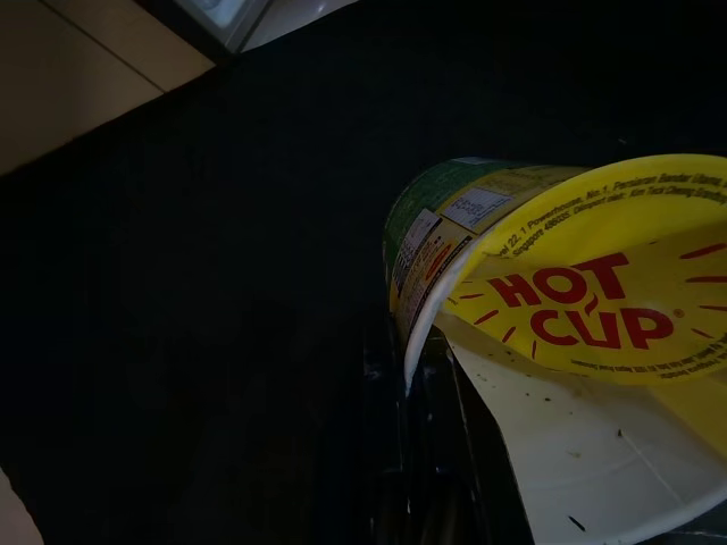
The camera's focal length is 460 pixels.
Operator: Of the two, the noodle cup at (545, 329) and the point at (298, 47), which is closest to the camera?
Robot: noodle cup at (545, 329)
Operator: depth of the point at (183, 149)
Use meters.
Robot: 0.579
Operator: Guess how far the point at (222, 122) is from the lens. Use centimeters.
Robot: 57.6
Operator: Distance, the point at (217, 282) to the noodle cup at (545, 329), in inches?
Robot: 20.7
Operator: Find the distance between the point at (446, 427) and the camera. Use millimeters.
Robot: 70
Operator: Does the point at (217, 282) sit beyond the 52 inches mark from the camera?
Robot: no
